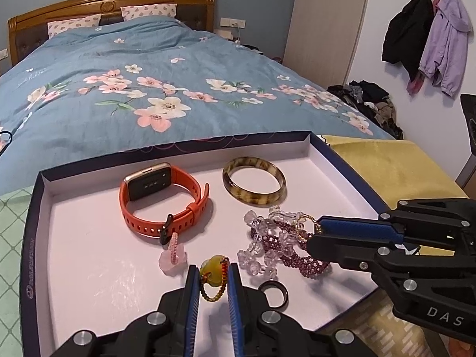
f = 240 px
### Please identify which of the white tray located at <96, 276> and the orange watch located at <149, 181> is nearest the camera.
Should be the white tray.

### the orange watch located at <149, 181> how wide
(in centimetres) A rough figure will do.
I'd estimate 7 centimetres.

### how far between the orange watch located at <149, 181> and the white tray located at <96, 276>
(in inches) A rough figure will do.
~3 inches

